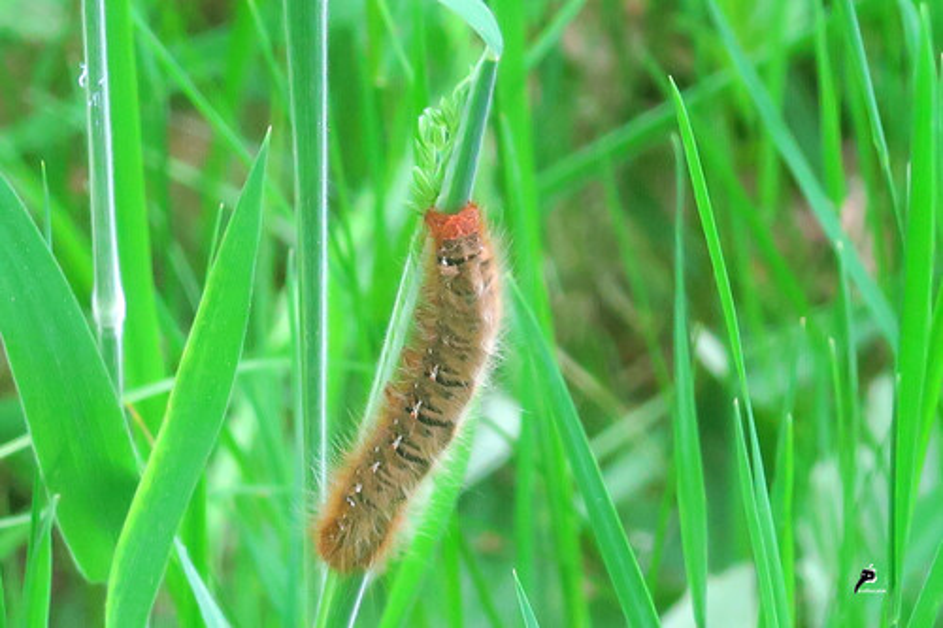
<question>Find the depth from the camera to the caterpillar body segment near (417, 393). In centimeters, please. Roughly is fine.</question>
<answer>27 cm</answer>
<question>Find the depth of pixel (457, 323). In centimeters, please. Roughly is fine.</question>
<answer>27 cm</answer>
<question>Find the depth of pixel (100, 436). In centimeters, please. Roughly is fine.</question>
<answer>28 cm</answer>
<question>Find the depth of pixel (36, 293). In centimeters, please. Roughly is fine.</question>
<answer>27 cm</answer>
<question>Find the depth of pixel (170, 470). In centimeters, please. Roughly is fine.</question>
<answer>26 cm</answer>
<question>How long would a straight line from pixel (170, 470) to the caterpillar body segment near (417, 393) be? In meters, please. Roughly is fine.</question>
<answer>0.03 m</answer>
